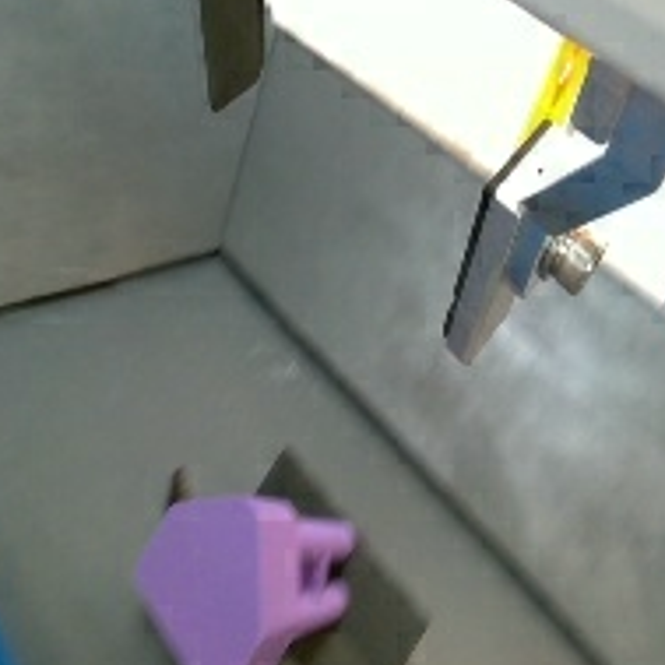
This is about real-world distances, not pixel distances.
- distance the spot at pixel 529,459 to the spot at pixel 181,642: 32 cm
- distance the spot at pixel 174,255 to the spot at pixel 540,448: 34 cm
- distance the spot at pixel 617,248 to the spot at pixel 114,12: 50 cm
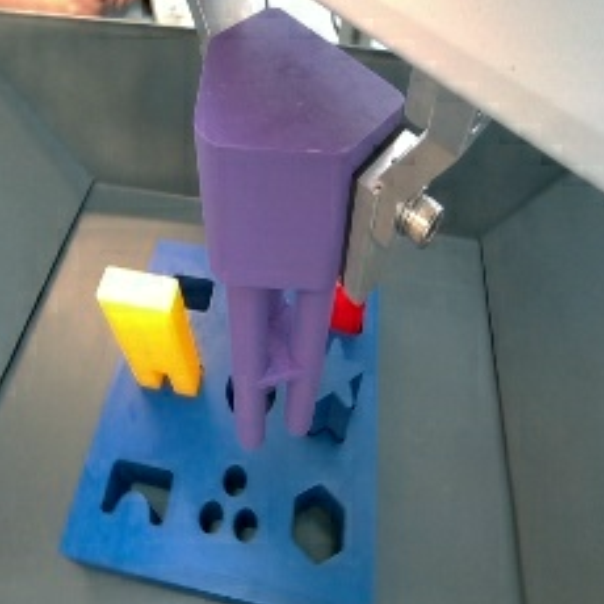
- distance the spot at pixel 166,568 to the spot at pixel 463,195: 41 cm
- distance the spot at pixel 53,119 to the spot at pixel 353,332: 41 cm
- distance the spot at pixel 185,547 to the spot at pixel 434,479: 22 cm
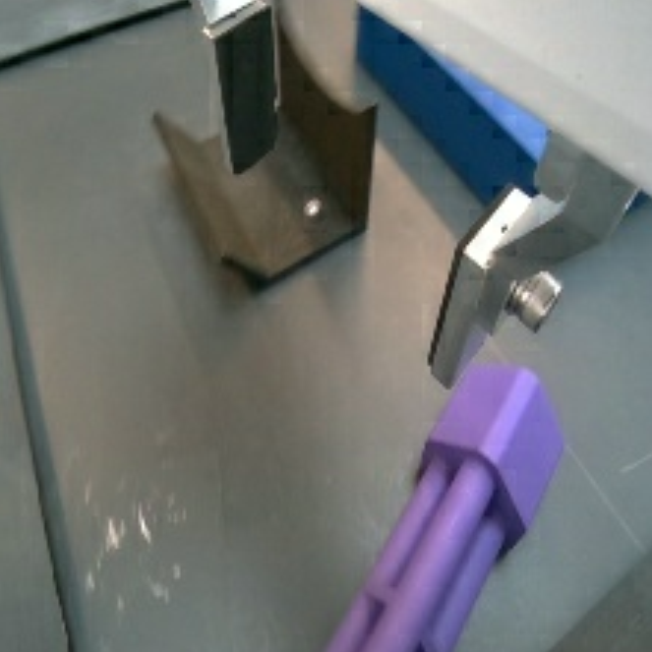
- distance the spot at pixel 101,364 to the spot at pixel 532,626: 25 cm
- distance the spot at pixel 606,573 to the spot at pixel 479,95: 23 cm
- distance the spot at pixel 390,488 to the spot at pixel 603,302: 17 cm
